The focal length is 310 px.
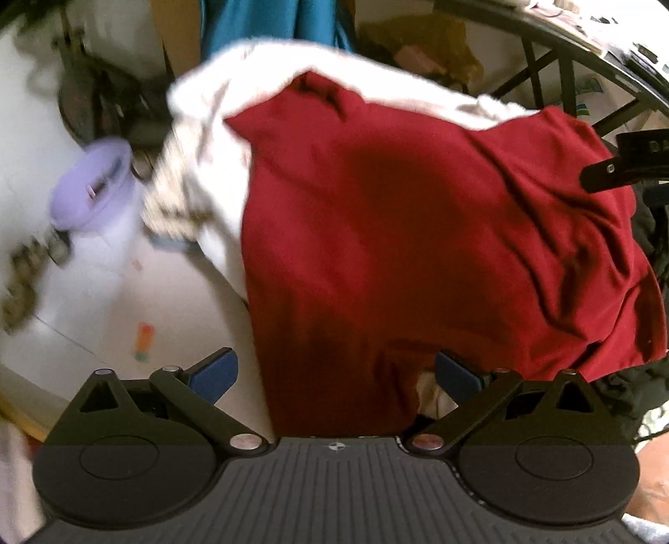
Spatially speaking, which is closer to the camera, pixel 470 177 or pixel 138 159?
pixel 470 177

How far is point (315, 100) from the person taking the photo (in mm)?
314

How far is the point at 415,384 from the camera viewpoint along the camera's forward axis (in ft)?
0.719

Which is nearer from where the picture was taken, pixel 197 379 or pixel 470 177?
pixel 197 379

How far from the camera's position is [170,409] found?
7.1cm

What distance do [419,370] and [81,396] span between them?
8.38 inches

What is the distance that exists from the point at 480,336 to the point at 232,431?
221 mm

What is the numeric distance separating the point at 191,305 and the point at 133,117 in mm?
1112

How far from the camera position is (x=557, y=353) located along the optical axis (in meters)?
0.221

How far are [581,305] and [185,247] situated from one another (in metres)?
0.426

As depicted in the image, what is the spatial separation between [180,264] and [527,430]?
36.8 centimetres

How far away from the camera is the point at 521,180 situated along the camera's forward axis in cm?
25.3

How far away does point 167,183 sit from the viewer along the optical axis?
0.843 ft

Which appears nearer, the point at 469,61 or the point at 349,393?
the point at 349,393

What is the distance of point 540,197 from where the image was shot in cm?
24.5

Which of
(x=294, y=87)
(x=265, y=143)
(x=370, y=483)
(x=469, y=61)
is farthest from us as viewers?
(x=469, y=61)

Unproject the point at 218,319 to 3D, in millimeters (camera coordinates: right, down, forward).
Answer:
(-123, 46, 311)

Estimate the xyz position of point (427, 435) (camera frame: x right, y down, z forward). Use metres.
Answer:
(0.021, 0.036, 0.061)

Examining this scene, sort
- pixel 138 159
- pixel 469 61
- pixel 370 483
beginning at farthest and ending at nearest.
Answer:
pixel 138 159 → pixel 469 61 → pixel 370 483

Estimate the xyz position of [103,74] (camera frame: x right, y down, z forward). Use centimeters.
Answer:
(-90.0, -78.0, 77.1)

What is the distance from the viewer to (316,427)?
22.2 centimetres

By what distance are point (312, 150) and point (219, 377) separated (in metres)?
0.226

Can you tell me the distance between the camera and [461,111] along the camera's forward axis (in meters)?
0.380
